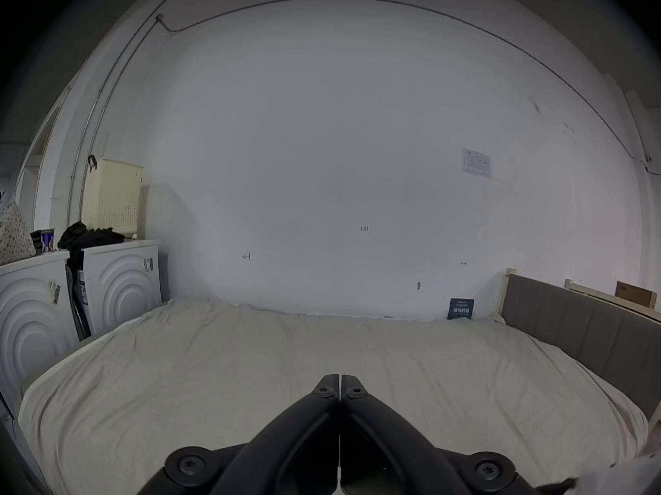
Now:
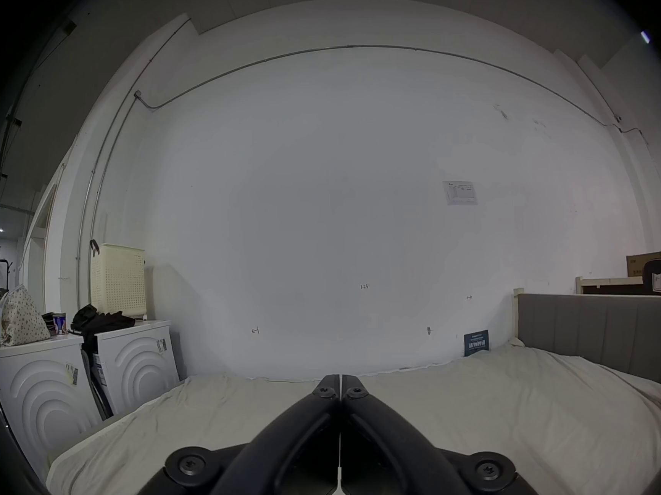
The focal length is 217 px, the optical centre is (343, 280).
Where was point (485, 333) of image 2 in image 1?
[470, 302]
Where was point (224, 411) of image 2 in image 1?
[206, 333]
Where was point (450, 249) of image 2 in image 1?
[455, 212]
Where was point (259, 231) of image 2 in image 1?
[268, 157]
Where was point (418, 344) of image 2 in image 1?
[406, 297]
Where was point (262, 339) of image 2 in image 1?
[252, 266]
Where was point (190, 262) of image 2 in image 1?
[189, 182]
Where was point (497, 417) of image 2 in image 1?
[475, 377]
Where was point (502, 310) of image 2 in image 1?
[491, 285]
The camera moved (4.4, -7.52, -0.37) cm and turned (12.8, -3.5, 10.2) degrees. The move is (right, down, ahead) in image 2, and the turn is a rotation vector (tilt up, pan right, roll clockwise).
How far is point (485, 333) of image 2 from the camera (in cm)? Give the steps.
Same point in image 1: (470, 302)
Lens distortion: too large to triangulate
Estimated depth ≈ 111.3 cm
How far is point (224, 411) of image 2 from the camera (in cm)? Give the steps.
Same point in image 1: (206, 333)
Lens distortion: too large to triangulate
Estimated depth ≈ 67.6 cm
